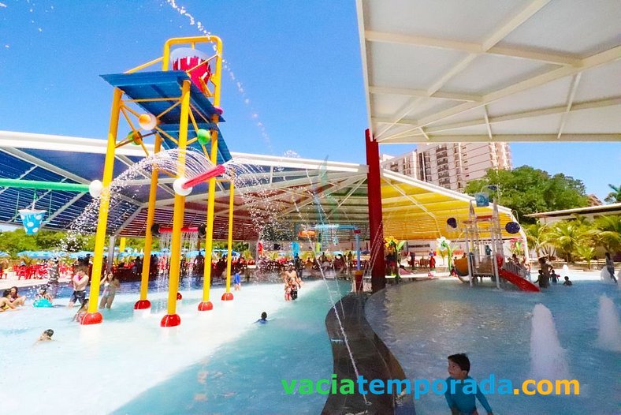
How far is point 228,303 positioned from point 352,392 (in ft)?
27.8

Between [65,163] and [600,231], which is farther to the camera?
[600,231]

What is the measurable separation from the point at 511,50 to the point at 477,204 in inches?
413

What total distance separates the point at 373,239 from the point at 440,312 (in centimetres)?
756

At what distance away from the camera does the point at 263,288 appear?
16016 mm

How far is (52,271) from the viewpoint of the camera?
18.2m

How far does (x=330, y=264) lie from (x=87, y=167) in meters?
18.3

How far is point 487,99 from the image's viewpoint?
385 inches

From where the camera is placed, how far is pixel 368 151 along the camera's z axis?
15023mm

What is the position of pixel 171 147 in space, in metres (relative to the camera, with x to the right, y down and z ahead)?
(-4.66, -2.02, 10.37)

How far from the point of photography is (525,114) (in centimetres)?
1073

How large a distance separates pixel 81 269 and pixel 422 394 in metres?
10.1

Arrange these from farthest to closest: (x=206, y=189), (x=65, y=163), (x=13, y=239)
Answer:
1. (x=13, y=239)
2. (x=206, y=189)
3. (x=65, y=163)

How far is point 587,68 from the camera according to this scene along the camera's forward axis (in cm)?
754

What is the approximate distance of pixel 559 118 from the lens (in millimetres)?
10961

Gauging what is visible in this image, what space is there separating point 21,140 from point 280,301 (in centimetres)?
956

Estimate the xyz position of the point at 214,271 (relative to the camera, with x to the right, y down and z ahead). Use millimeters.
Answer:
(-6971, 4619, 22531)

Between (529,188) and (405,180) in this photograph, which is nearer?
(405,180)

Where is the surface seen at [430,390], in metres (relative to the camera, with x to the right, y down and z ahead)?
(1.41, 2.15, 3.63)

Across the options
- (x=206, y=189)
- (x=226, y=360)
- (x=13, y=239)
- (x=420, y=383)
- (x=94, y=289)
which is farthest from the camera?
(x=13, y=239)

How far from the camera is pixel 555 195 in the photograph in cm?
4806

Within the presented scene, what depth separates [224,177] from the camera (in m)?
12.0

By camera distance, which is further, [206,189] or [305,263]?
[305,263]
